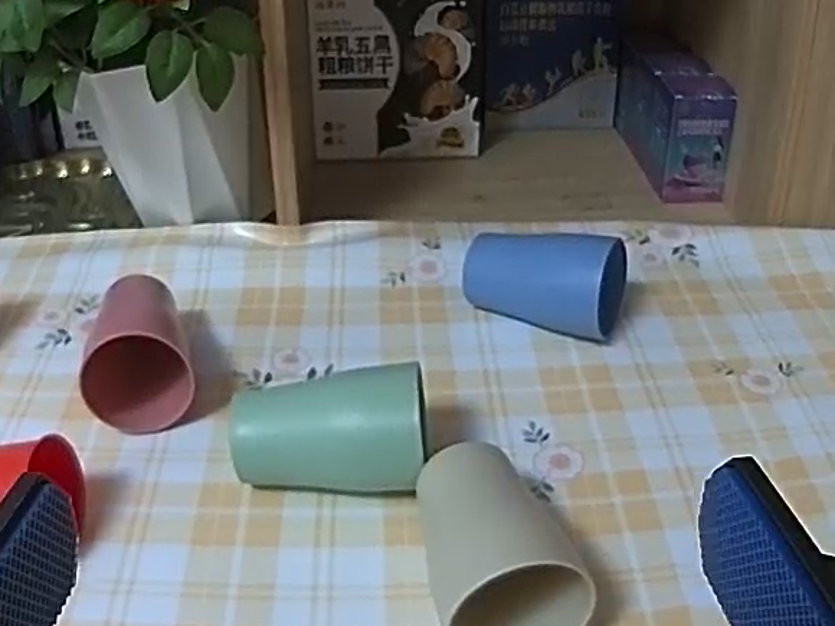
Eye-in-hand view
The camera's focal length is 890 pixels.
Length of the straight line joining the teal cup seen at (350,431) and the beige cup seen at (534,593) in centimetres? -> around 12.8cm
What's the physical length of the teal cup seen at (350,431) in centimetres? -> around 10.7cm
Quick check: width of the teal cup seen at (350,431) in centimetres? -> around 6.3cm
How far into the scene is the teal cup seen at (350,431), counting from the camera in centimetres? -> around 46.2cm
